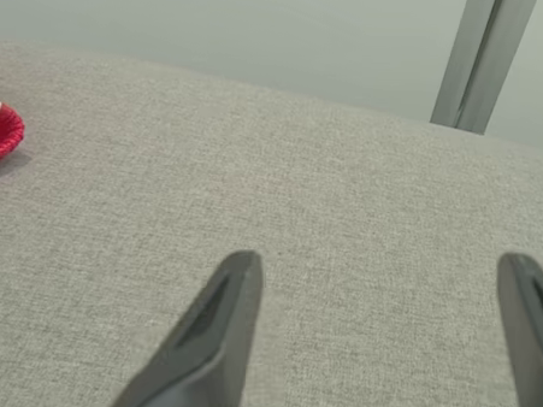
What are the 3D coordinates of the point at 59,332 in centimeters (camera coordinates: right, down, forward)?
(-7.7, 4.8, 22.5)

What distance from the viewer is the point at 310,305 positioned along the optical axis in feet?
0.81

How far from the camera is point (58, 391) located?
205 millimetres

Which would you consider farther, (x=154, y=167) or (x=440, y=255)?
(x=154, y=167)

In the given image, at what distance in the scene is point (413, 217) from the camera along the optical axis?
31.3 cm

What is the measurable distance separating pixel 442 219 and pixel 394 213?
0.03 metres

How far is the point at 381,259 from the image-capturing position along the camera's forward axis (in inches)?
10.97

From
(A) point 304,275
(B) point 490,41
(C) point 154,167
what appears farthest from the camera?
(B) point 490,41

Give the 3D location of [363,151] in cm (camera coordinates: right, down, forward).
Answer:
(5.9, -3.4, 37.4)

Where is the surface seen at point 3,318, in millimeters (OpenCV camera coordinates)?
(-98, 43, 228)

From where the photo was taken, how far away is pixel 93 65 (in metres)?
0.44

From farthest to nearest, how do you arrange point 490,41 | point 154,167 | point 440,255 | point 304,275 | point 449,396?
point 490,41 → point 154,167 → point 440,255 → point 304,275 → point 449,396

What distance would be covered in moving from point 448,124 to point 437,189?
0.44 meters

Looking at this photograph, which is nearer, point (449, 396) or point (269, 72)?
point (449, 396)

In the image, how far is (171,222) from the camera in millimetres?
284

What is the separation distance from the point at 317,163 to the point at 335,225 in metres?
0.06

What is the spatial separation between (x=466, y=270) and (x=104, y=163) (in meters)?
0.19

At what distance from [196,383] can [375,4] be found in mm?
668

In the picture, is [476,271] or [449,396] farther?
[476,271]

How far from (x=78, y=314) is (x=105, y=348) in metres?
0.02

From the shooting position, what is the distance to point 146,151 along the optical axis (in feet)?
1.09

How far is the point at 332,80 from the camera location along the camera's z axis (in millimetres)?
733

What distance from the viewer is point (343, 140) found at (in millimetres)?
384
